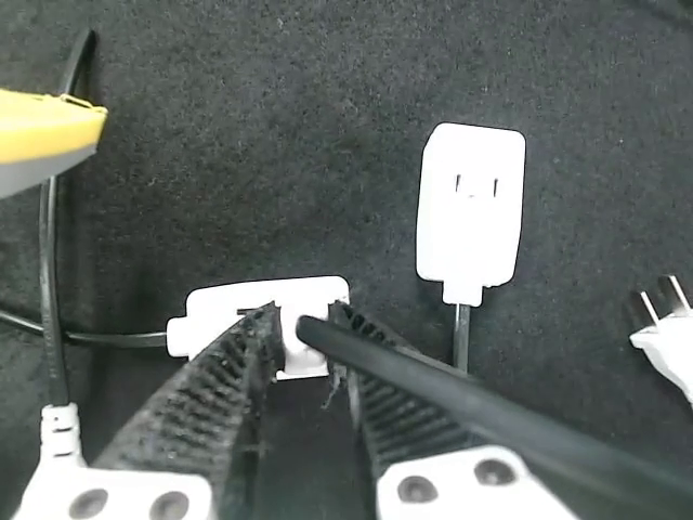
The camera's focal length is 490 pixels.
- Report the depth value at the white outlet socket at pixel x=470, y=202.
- ~15.2 cm
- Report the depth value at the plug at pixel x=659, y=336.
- ~15.9 cm
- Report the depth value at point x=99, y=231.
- ~16.5 cm
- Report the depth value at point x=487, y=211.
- ~15.1 cm
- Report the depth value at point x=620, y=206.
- ~17.3 cm
